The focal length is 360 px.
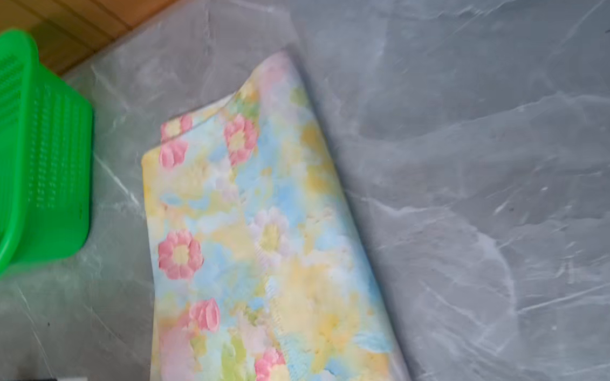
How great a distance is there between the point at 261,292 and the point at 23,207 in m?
0.24

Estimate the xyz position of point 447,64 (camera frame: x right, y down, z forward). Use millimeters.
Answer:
(112, -92, 290)

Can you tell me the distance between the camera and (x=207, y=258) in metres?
0.34

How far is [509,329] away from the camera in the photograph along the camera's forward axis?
22.7cm

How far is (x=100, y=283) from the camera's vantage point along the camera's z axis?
0.41m

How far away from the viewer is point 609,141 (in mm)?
229

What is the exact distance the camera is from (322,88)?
0.34 metres

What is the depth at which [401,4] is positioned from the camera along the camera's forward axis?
32.2 cm

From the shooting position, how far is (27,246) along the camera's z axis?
14.67 inches

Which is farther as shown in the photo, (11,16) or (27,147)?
(11,16)

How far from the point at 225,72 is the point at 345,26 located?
13.6 cm

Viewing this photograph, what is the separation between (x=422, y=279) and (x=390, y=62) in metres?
0.17

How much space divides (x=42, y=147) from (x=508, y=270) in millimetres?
455

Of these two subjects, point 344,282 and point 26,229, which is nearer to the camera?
point 344,282

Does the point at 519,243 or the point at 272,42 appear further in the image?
the point at 272,42

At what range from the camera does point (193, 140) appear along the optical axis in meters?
0.38

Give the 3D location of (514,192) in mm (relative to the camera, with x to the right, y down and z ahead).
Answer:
(144, 2, 246)
